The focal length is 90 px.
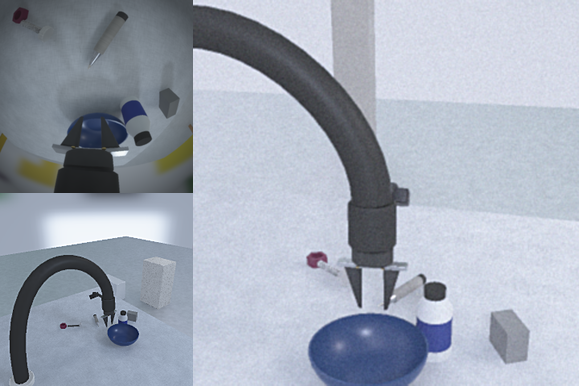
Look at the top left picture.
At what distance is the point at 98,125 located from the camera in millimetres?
240

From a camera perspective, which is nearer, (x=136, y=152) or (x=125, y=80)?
(x=125, y=80)

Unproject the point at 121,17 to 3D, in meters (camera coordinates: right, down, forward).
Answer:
(0.036, -0.116, 0.091)

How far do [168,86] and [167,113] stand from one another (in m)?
0.068

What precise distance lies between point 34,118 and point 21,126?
5.76 inches

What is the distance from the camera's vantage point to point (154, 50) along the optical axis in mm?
130

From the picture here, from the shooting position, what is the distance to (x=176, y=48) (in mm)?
117

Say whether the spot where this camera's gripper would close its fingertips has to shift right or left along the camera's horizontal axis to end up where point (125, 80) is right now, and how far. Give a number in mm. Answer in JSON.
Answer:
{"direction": "right", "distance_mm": 65}

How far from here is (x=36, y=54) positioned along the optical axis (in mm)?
137

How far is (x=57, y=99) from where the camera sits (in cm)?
19.7

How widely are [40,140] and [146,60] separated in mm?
508

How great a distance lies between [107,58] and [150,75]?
0.097m

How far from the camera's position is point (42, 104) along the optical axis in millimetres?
208

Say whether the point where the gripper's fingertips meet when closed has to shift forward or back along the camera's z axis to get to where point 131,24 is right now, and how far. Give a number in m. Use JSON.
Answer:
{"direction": "back", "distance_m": 0.046}

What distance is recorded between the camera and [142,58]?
14.1 cm

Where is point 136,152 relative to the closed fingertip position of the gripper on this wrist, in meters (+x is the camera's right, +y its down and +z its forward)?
(0.230, 0.279, 0.246)

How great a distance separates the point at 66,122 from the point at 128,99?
0.181 m

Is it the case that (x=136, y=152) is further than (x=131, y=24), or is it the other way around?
(x=136, y=152)

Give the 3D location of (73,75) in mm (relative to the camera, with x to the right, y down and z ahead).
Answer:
(-44, -41, 164)

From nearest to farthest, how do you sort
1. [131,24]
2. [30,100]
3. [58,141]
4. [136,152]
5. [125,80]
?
[131,24] → [125,80] → [30,100] → [58,141] → [136,152]

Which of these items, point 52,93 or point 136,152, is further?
point 136,152

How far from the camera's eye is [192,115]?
122.1cm

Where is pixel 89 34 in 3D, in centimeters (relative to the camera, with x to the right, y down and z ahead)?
(-1.1, -10.2, 12.2)

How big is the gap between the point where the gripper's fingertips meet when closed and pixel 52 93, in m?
0.107

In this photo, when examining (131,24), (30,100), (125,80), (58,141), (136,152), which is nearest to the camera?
(131,24)

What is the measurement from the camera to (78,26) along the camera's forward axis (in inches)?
4.49

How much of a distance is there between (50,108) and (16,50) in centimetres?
17.2
